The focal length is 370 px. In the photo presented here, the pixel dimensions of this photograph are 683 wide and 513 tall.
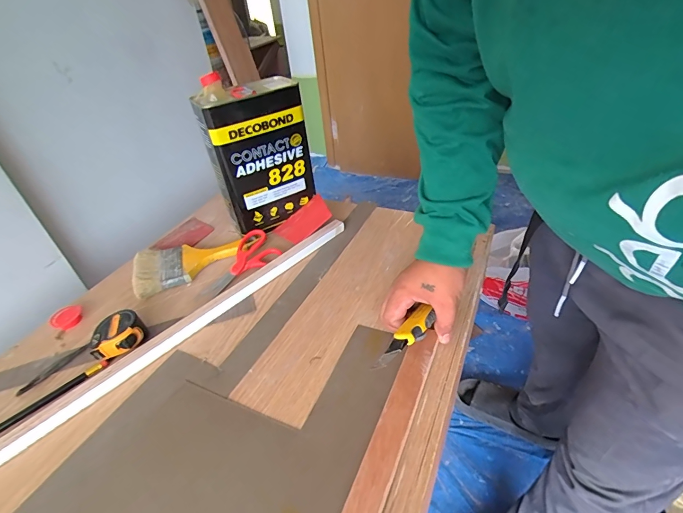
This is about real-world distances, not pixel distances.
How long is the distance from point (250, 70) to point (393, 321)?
3.721 feet

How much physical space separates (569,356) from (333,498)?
533 millimetres

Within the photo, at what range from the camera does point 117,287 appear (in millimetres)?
635

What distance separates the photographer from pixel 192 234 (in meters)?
0.734

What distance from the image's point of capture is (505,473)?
918mm

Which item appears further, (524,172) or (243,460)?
(243,460)

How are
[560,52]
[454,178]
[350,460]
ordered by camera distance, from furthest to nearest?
[454,178], [350,460], [560,52]

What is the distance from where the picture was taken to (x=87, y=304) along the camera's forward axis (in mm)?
595

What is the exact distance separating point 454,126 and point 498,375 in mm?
942

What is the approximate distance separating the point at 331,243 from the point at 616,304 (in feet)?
1.375

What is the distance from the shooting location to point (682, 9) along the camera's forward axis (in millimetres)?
140

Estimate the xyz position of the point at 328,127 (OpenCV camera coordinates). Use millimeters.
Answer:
(-76, -729, 2081)

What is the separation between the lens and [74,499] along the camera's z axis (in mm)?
378

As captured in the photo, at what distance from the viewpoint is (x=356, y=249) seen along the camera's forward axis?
25.26 inches

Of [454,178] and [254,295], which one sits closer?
[454,178]

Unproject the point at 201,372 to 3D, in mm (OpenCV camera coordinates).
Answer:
(-180, 149, 473)

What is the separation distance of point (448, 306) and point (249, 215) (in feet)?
1.310

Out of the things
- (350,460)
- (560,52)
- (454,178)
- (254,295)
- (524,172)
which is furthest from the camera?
(254,295)

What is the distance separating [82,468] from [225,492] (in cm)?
17.0

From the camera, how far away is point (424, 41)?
0.363m

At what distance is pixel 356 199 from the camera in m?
2.048

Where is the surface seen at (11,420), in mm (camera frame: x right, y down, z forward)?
(-397, 197, 442)

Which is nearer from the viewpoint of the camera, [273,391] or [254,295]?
[273,391]
